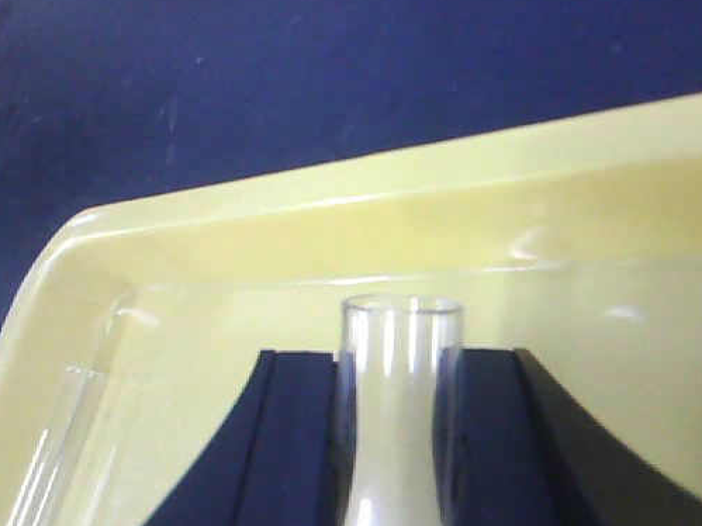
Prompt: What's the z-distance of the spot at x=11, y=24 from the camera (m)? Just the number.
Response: 0.612

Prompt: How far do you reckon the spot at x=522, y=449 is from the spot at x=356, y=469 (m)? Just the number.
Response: 0.025

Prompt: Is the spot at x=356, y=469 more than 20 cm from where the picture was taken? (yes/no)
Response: No.

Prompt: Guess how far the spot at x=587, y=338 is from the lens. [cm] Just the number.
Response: 15.6

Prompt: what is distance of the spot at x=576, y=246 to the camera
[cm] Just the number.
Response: 15.8

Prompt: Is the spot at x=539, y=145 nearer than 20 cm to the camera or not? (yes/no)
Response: Yes.

